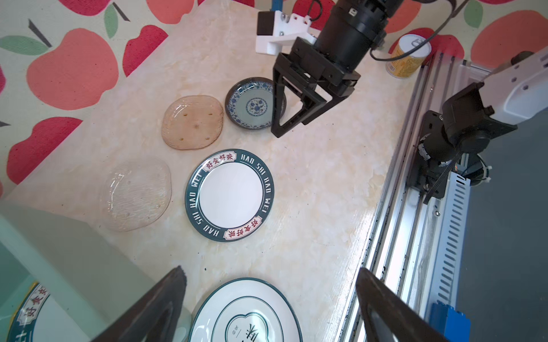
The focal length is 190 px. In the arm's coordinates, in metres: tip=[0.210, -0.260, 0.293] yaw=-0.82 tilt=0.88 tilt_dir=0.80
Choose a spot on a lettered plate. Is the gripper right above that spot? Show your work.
Lettered plate: pixel (246, 311)
Where the gripper would land: (276, 262)
Gap right in the picture ~ -0.053 m
Gap up in the picture ~ -0.070 m
Picture right, in the arm's axes = (cos(yaw), sin(yaw)) = (cos(-0.82), sin(-0.82)) = (0.682, -0.731)
Picture up, in the arm's axes = (-sin(yaw), cos(yaw)) = (0.731, 0.682)
Move = gap right * picture right + gap up * picture up = -0.053 * (0.682, -0.731) + (-0.070) * (0.731, 0.682) = (-0.087, -0.009) m
Target = tip + move = (0.210, -0.260) + (-0.087, -0.009) = (0.123, -0.269) m
Length of the move = sqrt((-0.087)**2 + (-0.009)**2) = 0.087 m
Lined up (within 0.02 m)? 0.087 >= 0.02, so no
